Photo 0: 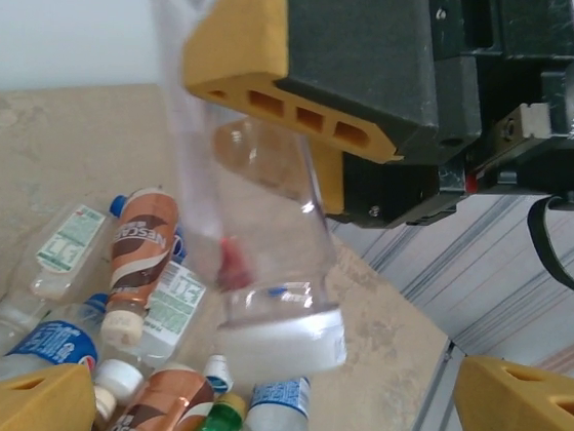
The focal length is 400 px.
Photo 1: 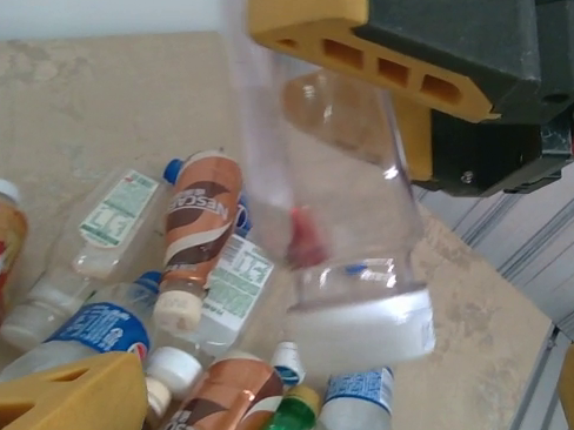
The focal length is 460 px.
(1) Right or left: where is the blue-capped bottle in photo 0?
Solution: left
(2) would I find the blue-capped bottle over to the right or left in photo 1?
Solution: left
